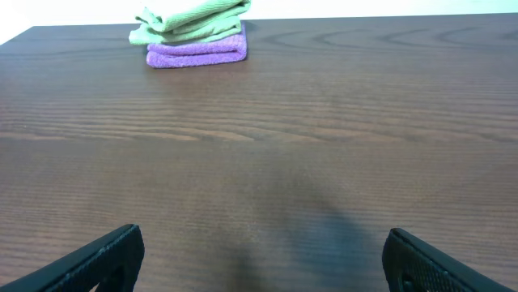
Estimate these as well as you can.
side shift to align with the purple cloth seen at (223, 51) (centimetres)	5.8 to the left
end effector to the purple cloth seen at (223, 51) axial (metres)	0.357
